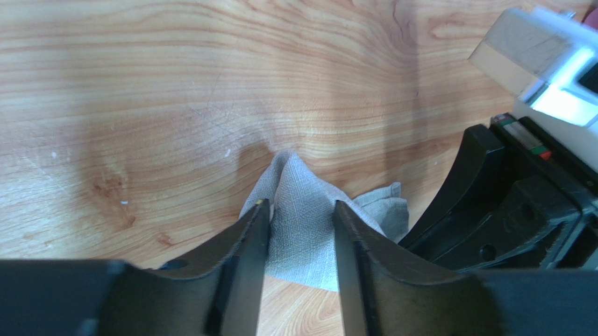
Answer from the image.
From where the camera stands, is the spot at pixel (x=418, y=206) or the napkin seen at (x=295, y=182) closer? napkin seen at (x=295, y=182)
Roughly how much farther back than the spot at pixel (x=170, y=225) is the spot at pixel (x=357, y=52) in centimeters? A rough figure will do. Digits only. 5
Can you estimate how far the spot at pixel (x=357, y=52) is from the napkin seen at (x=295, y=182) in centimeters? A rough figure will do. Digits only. 10
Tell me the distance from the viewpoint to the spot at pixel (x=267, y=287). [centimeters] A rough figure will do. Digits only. 18
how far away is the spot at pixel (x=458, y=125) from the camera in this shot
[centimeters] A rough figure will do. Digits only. 27
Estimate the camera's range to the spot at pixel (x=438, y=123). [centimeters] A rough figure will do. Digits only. 25
